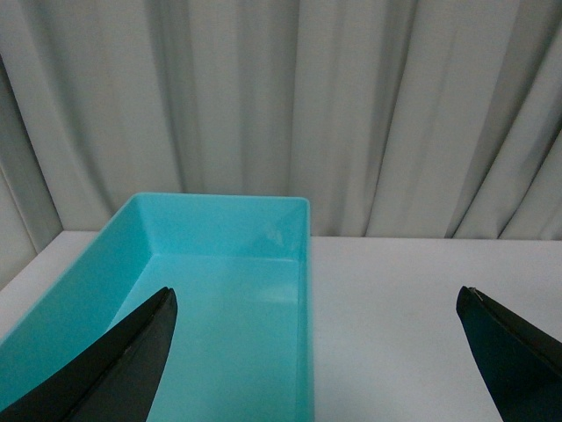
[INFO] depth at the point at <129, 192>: 0.532 metres
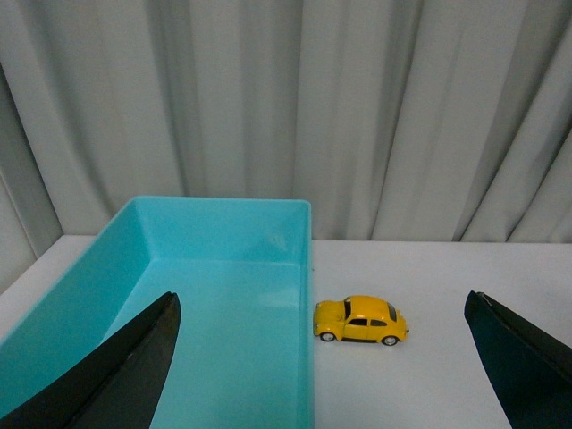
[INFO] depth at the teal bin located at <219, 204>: 0.470 metres
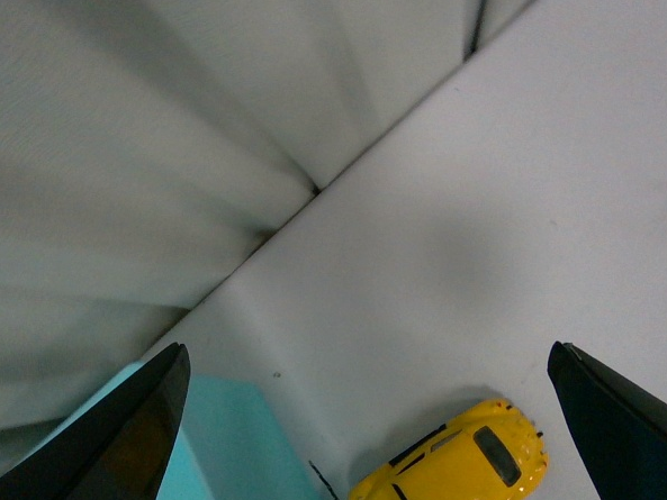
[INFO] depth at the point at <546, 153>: 0.265 metres
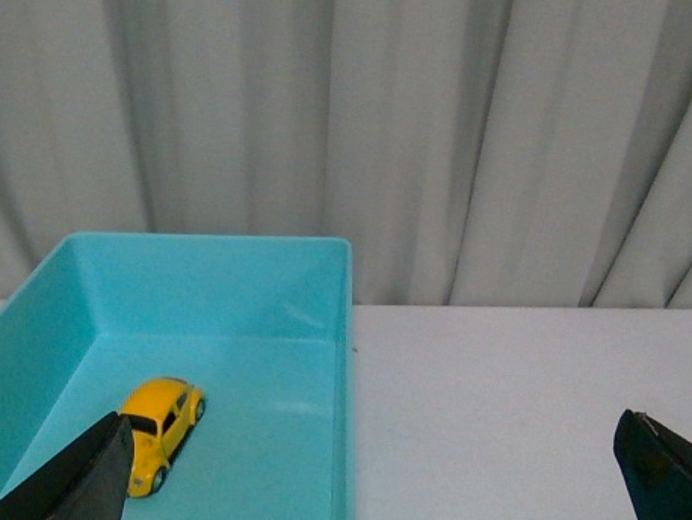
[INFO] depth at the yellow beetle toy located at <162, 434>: 0.368 metres
